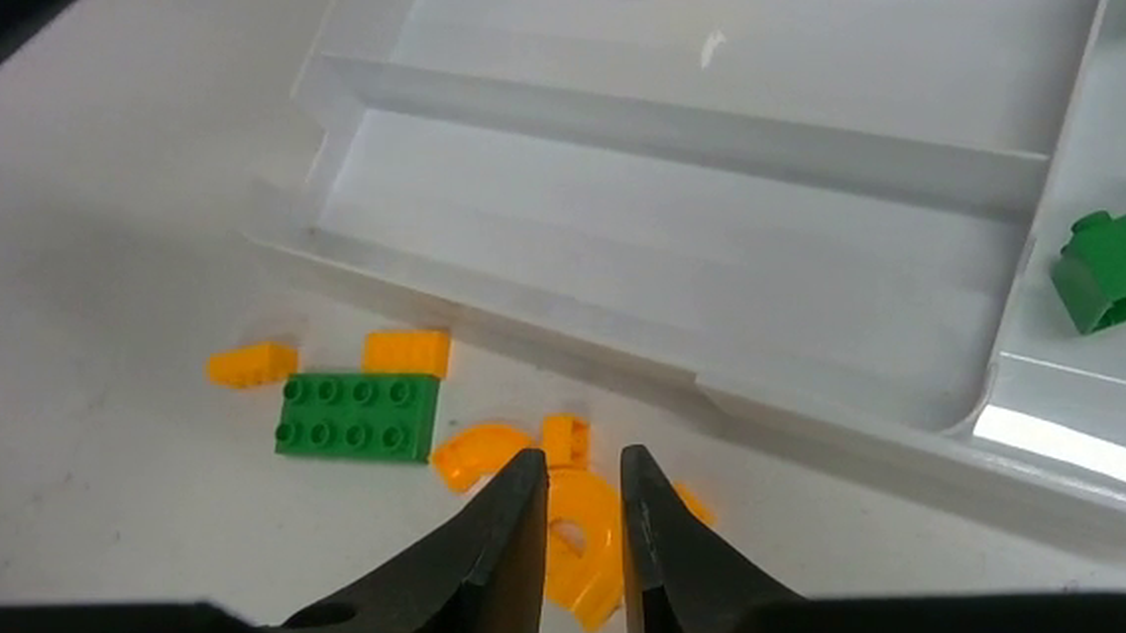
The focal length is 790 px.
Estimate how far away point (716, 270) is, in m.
0.26
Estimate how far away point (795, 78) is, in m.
0.26
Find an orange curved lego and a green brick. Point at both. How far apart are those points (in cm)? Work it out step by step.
Orange curved lego: at (476, 455), depth ≈ 26.7 cm
Green brick: at (336, 415), depth ≈ 28.8 cm
Gap across the image ≈ 5.7 cm
Depth gap = 28.8 - 26.7 = 2.1 cm
Straight-line distance = sqrt(gap across the image^2 + depth gap^2) = sqrt(5.7^2 + 2.1^2) = 6.1 cm
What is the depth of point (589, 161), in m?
0.28
